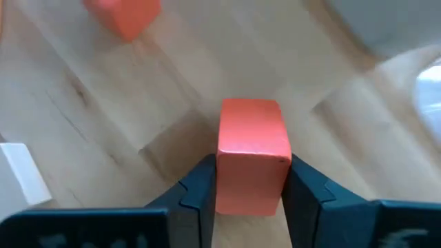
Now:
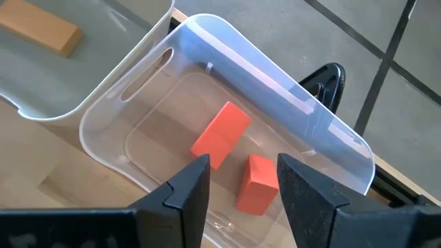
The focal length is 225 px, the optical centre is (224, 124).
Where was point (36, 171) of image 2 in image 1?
[313, 89]
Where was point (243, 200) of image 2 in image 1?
out of view
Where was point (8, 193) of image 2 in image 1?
[281, 108]
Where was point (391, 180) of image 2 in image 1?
out of view
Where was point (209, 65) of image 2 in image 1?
out of view
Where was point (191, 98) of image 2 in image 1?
out of view
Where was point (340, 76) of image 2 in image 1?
out of view
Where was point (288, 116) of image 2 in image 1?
out of view
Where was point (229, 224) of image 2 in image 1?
out of view
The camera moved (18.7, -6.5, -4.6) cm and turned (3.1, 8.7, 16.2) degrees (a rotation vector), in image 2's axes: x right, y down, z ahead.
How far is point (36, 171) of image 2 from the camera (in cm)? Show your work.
In image 1: (313, 89)
Lens distortion: small
Without the rotation = (313, 89) rotated by (-3.1, -8.7, -16.2) degrees = (265, 85)
Parallax in x = 265 - 36 = 229 px
Pixels from centre = 265 - 224 = 41 px
Depth = (focal length × move right - pixels from centre × move ahead) / parallax = (225 × 18.7 - 41 × (-4.6)) / 229 = (4207.5 - (-188.6)) / 229 = 4396.1 / 229 = 19.2 cm
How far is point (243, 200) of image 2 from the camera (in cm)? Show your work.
In image 1: out of view, so can't triangulate
Depth by eye ≈ 21.2 cm
